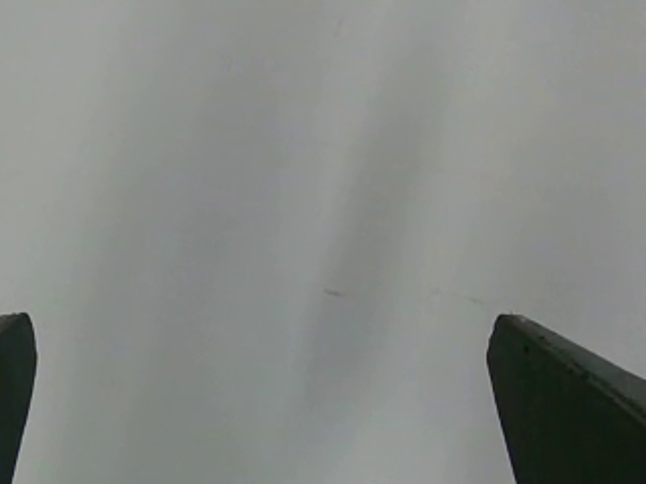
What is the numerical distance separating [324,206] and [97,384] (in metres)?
0.135

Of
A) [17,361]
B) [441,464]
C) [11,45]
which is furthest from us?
[11,45]

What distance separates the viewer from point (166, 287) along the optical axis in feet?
1.214

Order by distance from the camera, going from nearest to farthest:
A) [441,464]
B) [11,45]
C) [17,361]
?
[17,361]
[441,464]
[11,45]

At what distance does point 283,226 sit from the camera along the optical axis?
0.371 meters

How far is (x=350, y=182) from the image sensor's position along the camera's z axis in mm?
372

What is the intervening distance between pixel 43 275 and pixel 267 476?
0.143 m

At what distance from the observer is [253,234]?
1.217 feet

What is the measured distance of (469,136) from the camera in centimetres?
37.1

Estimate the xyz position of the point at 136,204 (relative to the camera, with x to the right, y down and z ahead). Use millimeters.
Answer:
(-90, -18, 375)

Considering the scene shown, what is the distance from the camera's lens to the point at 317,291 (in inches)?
14.43

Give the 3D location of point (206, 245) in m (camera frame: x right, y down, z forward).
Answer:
(-0.055, 0.001, 0.371)

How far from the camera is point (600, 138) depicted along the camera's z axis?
0.368 metres

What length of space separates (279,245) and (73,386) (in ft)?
0.389

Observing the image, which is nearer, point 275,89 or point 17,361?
point 17,361

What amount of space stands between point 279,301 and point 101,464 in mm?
113

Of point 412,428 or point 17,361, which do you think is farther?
point 412,428

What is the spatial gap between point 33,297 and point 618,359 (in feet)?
0.892

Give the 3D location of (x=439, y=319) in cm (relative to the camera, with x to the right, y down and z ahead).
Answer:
(5.2, 3.5, 36.3)

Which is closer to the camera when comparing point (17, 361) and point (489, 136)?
point (17, 361)

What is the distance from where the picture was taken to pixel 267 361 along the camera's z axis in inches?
14.34

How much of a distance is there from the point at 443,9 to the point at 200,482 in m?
0.249

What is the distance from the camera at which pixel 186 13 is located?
0.385 metres
